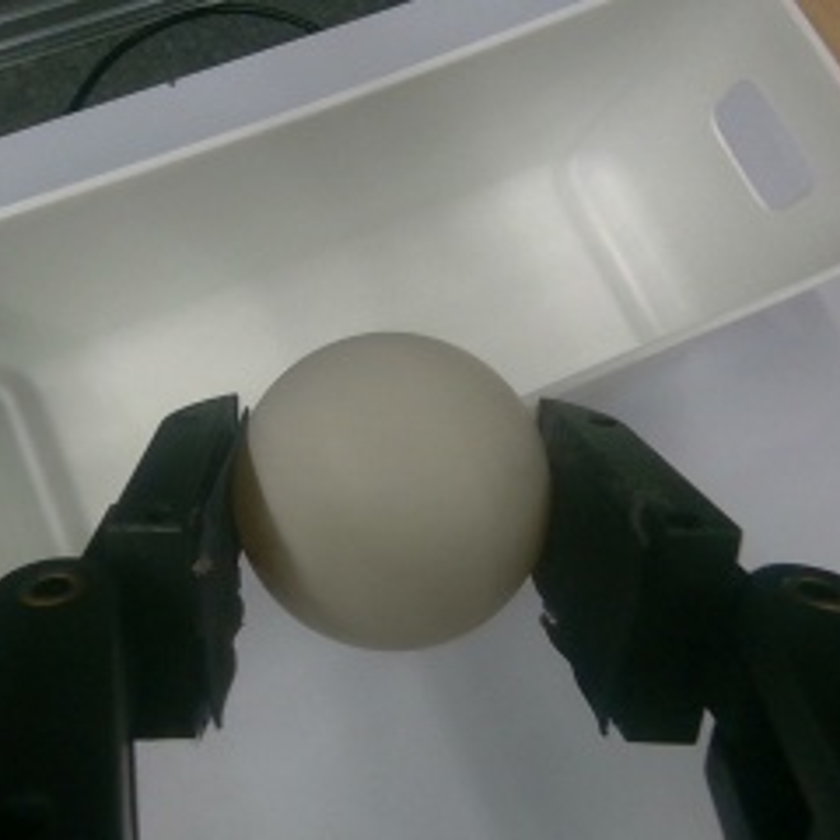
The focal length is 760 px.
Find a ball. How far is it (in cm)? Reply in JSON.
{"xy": [390, 463], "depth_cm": 9.1}
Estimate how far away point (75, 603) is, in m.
0.07
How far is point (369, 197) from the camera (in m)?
0.26
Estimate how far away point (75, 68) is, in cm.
110.4
